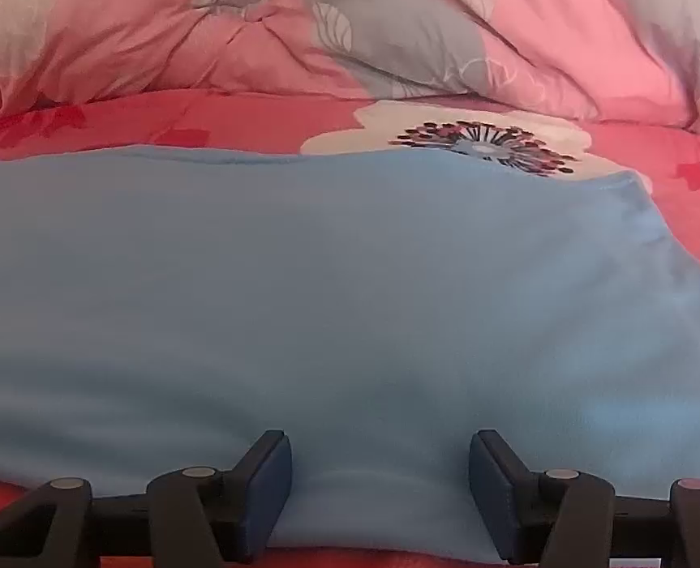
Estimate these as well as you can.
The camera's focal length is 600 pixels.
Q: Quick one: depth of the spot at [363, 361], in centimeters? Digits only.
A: 18.4
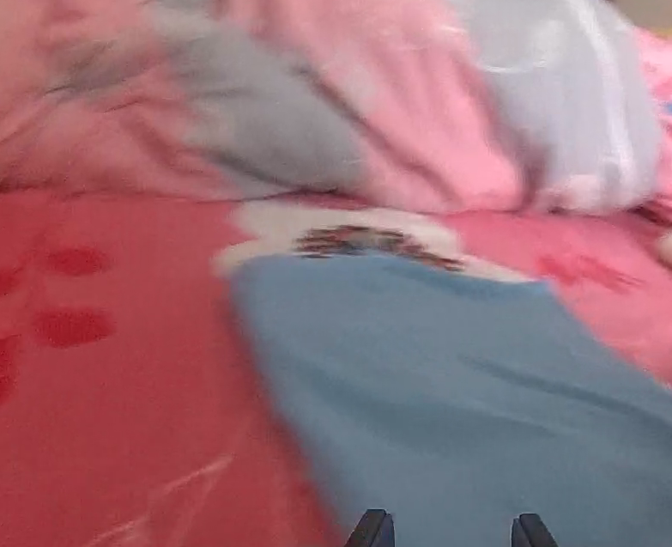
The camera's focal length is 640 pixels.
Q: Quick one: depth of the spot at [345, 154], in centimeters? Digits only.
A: 53.5
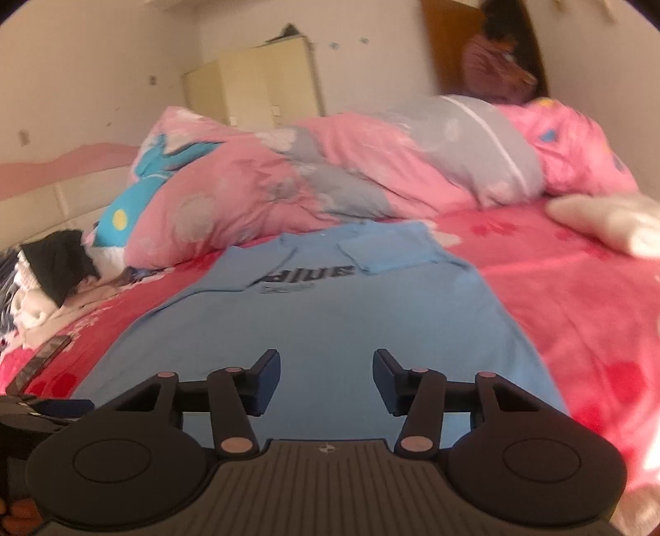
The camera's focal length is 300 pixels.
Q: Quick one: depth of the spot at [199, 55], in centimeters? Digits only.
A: 209.7
